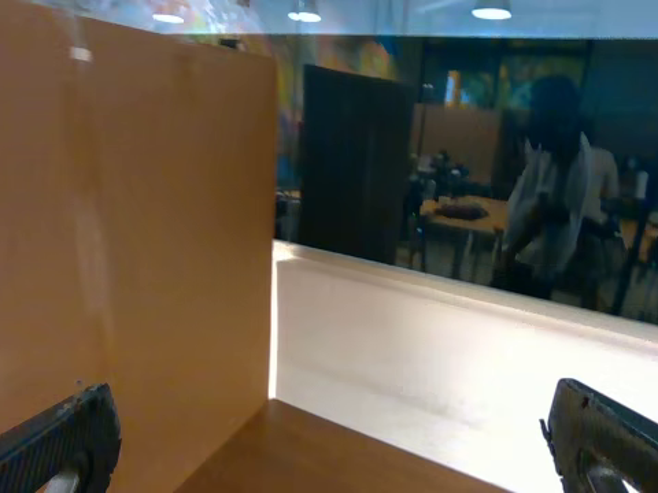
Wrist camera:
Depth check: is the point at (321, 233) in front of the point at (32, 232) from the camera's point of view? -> no
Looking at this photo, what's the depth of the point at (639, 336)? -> 70.6 centimetres
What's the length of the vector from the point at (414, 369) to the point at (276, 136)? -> 55.1 centimetres
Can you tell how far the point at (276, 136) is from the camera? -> 90.7 centimetres
